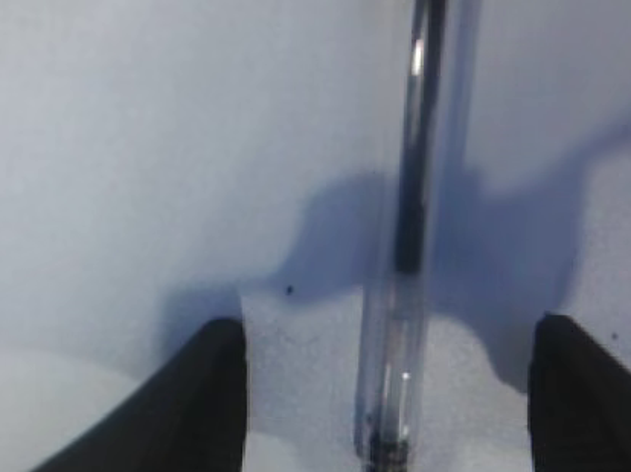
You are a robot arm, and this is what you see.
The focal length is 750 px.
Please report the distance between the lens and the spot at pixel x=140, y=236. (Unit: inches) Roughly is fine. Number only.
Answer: 5
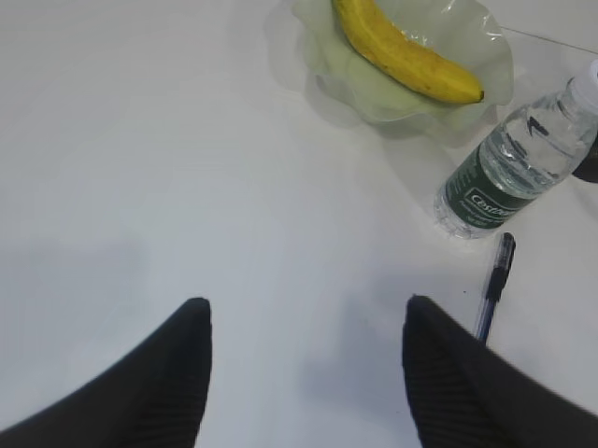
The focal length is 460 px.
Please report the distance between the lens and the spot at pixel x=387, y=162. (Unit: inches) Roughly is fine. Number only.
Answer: 17
